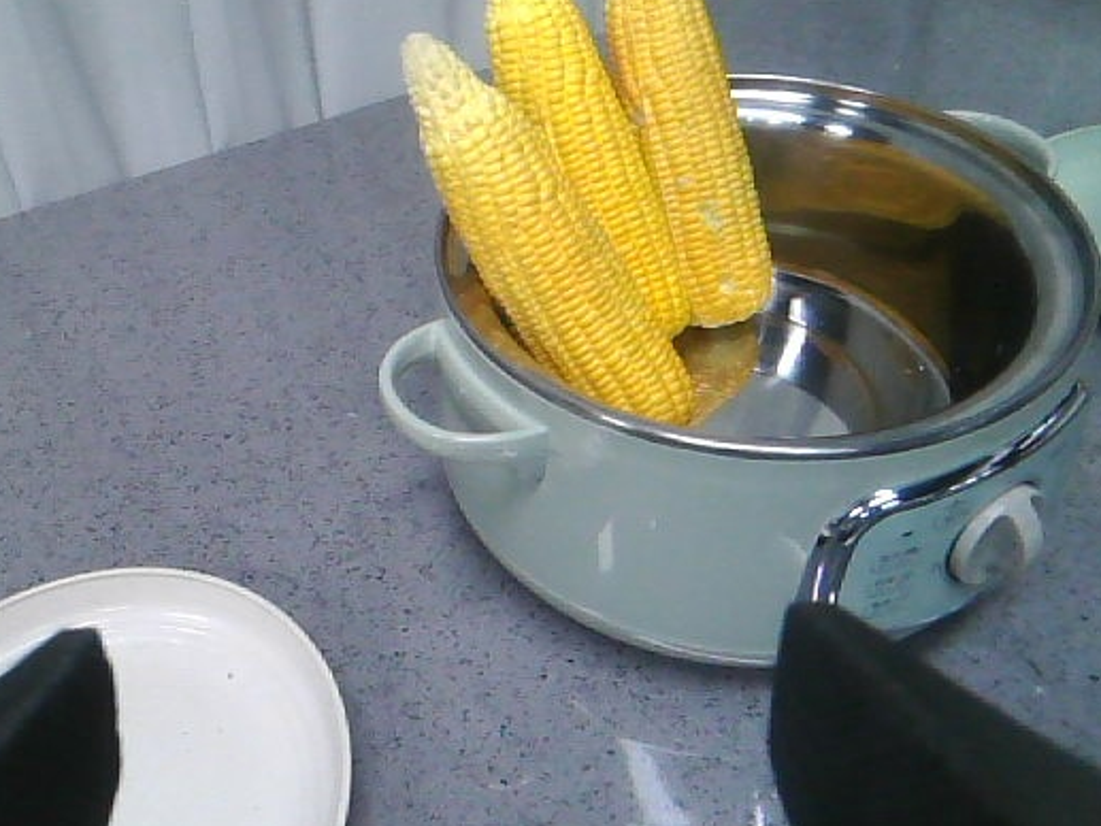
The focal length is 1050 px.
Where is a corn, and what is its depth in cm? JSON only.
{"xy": [544, 256], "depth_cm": 38.2}
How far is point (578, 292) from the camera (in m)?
0.39
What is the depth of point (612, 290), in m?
0.39
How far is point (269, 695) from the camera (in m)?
0.41
